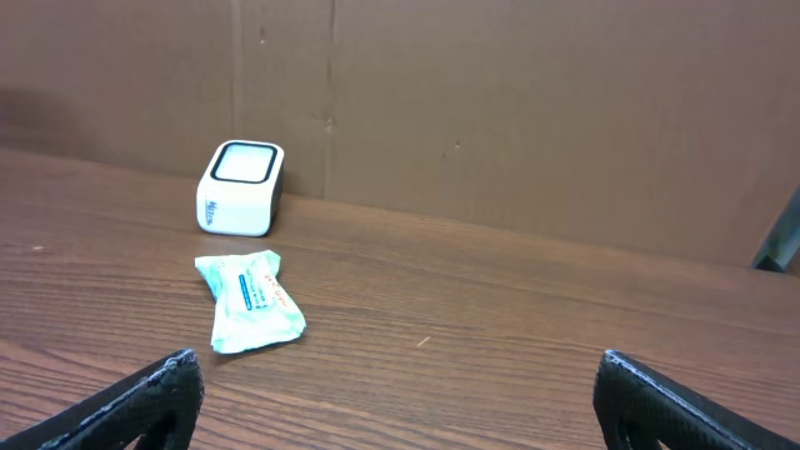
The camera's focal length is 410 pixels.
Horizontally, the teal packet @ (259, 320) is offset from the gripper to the left.
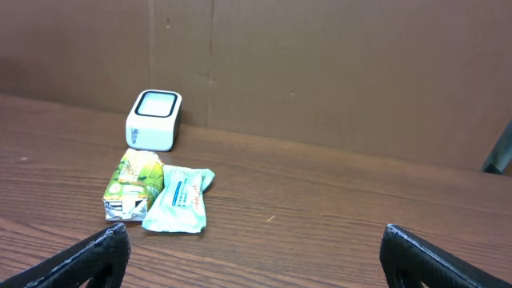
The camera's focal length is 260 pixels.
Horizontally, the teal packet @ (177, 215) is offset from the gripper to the left.
